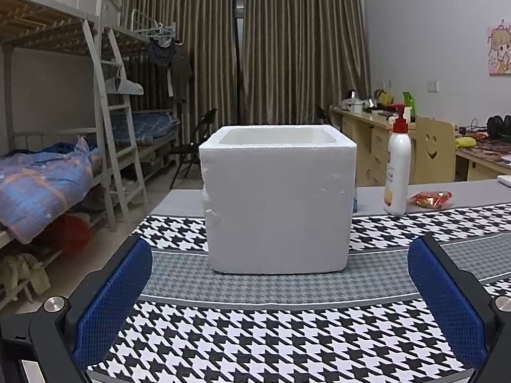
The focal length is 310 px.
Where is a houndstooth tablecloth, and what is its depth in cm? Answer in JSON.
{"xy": [277, 331], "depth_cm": 26.0}
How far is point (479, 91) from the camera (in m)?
1.698
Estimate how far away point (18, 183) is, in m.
0.964
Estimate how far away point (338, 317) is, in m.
0.277
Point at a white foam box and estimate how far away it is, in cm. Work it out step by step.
Pixel: (277, 198)
Edges: (203, 200), (353, 199)
Apparent size = √((353 − 203)² + (200 − 199)²) = 150 px
Actual size ≈ 16.9 cm
Distance = focal length × actual size ÷ apparent size = 310 × 16.9 ÷ 150 = 34.9 cm
